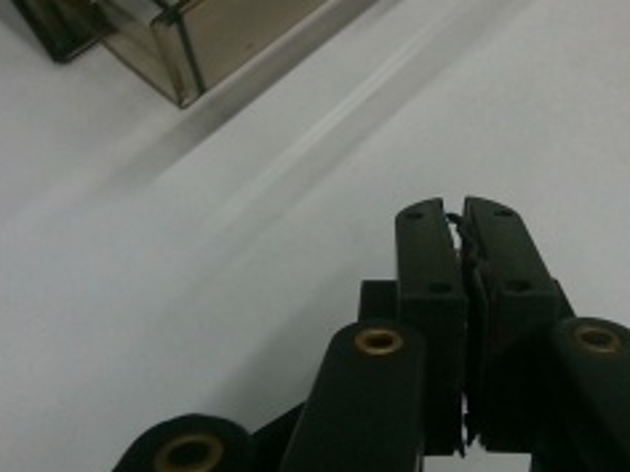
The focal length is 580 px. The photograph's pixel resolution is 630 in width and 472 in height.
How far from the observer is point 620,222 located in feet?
0.535

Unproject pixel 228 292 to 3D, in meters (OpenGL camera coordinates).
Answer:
(-0.023, -0.015, -0.164)

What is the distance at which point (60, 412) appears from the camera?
15.3 centimetres

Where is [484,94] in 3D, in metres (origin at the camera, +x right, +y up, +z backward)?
(0.057, 0.048, -0.189)

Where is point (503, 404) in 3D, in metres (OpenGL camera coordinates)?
(0.027, -0.024, -0.079)

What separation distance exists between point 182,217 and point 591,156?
12.8 centimetres

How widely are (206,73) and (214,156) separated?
38 millimetres

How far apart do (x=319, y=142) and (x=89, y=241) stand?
73 millimetres

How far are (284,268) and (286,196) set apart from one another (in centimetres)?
2.4

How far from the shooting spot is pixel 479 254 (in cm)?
8.8

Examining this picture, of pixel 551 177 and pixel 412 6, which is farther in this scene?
pixel 412 6

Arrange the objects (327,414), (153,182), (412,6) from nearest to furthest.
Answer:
(327,414) → (153,182) → (412,6)

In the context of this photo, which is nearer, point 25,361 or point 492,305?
point 492,305

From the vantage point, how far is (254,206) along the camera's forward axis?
17.6 centimetres

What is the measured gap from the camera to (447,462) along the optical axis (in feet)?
0.453

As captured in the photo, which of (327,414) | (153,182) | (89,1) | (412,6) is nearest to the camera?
(327,414)

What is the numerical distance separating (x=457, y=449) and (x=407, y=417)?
0.085 feet

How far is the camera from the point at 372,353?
71mm

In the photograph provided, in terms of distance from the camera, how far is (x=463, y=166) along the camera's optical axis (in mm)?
177

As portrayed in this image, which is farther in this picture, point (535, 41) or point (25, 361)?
point (535, 41)

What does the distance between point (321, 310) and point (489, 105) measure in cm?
8.9

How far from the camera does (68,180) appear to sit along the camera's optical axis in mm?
185

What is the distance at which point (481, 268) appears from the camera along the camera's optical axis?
0.277 feet
